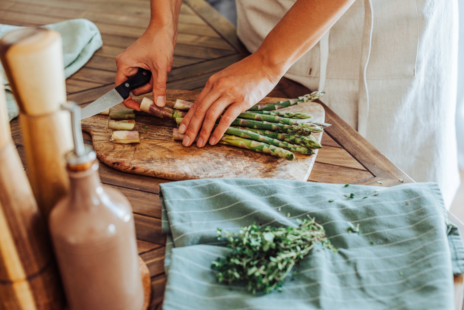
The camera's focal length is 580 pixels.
(1) Which one is farther, camera-wise: the bunch of thyme at pixel <268, 253> or the asparagus spear at pixel <266, 126>?
Solution: The asparagus spear
(2) From the camera, how far is the green asparagus at pixel <288, 138>? (Unit: mm)
Solution: 752 mm
(3) Find out if the point at <326, 257> is farther than 1000 mm from the camera
Write 1 for yes and 0 for no.
Solution: 0
